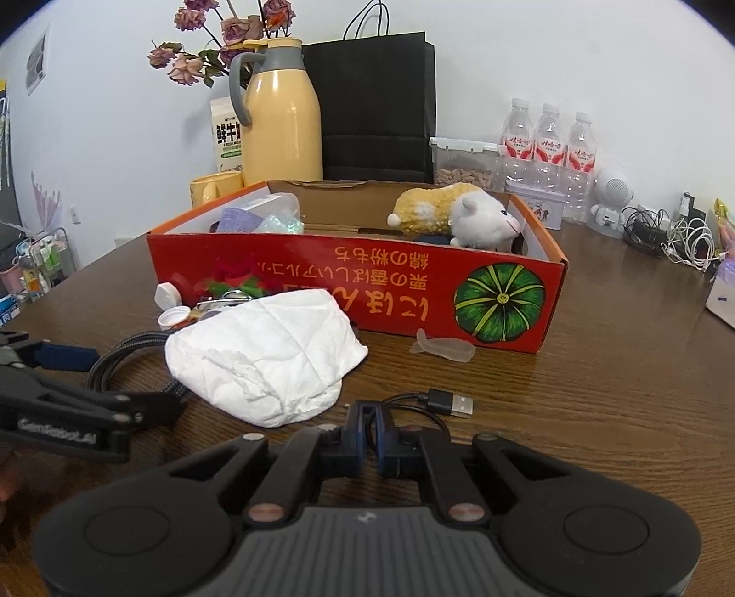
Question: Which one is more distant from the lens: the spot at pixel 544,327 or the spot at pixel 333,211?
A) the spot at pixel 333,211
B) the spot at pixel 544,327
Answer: A

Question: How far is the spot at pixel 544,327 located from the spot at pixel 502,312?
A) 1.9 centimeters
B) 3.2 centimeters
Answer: B

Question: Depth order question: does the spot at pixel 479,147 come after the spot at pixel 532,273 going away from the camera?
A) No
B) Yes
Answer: B

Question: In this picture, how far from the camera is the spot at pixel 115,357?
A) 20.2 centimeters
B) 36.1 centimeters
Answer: A

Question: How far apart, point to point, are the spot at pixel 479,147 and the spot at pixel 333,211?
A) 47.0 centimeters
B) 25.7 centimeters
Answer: B

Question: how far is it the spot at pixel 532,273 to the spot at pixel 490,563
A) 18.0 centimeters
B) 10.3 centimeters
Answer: A

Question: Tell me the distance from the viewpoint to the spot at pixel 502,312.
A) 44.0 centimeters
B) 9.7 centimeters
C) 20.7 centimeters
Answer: C

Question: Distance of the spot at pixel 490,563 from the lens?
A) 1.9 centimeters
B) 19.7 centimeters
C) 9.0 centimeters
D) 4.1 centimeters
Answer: D

